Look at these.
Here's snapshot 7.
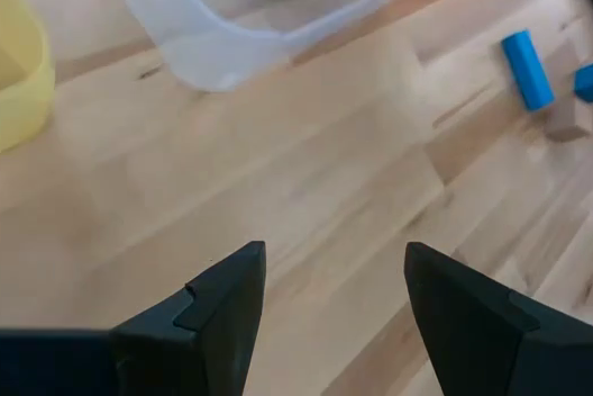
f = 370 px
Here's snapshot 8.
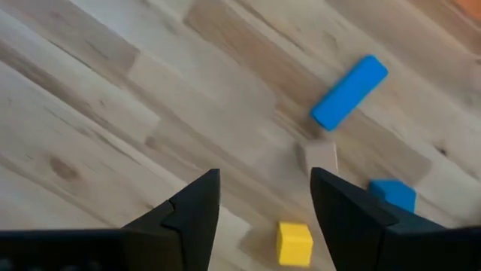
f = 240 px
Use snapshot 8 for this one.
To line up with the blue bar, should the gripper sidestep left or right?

Right.

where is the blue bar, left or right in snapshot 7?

Right.

